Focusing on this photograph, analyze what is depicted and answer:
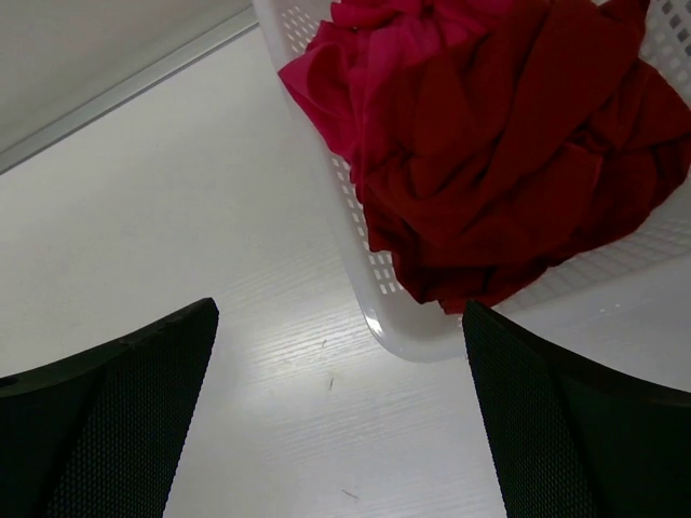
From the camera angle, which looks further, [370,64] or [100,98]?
[100,98]

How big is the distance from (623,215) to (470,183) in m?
0.119

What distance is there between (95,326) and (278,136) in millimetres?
289

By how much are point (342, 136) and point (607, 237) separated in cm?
18.8

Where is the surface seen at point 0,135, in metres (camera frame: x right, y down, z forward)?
(-0.429, -0.146, 0.507)

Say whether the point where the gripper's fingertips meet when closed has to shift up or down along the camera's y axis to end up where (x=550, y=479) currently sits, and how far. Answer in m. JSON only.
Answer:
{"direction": "down", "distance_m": 0.026}

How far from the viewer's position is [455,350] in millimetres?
253

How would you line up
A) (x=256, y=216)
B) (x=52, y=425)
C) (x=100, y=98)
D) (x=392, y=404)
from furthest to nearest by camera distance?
(x=100, y=98) → (x=256, y=216) → (x=392, y=404) → (x=52, y=425)

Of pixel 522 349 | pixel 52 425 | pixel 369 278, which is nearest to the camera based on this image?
pixel 52 425

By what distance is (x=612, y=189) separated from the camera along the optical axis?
279mm

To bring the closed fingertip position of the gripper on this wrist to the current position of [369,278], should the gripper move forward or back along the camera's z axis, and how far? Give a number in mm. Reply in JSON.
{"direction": "forward", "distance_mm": 122}

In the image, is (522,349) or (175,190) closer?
(522,349)

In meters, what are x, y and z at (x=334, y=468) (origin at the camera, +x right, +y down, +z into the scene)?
(-0.019, 0.189, 0.373)

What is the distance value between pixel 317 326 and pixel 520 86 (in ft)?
0.825

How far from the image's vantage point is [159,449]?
10.8cm

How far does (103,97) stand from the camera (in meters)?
0.476

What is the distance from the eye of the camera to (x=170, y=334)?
11.4 cm

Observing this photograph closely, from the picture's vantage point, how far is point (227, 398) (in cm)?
40.8

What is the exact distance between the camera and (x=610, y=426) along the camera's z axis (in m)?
0.064

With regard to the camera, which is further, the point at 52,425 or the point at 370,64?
the point at 370,64

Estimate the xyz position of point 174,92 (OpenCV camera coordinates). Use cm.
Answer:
(-19.2, -17.4, 44.7)

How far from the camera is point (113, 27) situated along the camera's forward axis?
0.415m

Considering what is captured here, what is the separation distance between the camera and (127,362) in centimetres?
9.4

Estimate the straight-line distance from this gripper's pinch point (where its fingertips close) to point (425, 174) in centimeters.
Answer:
12.2

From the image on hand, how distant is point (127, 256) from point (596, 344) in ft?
1.487

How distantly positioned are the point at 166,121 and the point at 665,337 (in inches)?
19.48

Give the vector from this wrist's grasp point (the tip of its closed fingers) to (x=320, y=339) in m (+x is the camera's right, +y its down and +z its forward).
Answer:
(-0.026, 0.057, 0.236)
